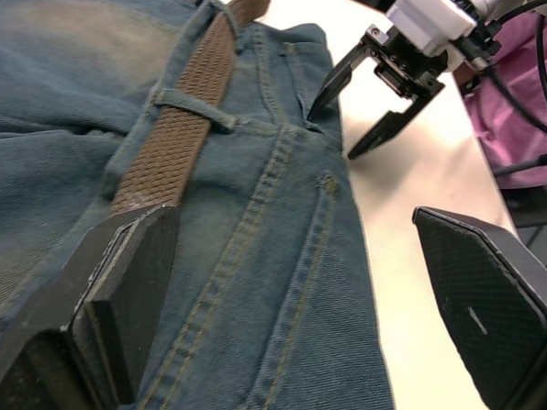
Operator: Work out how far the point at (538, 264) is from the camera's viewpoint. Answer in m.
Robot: About 0.065 metres.
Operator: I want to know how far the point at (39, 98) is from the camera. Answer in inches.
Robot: About 8.3 inches.
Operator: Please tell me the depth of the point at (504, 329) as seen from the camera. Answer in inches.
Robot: About 2.5 inches.
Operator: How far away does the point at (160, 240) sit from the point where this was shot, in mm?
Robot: About 83 millimetres.
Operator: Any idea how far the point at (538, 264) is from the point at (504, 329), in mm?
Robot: About 14 millimetres.
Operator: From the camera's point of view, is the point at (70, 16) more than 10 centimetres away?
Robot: Yes.
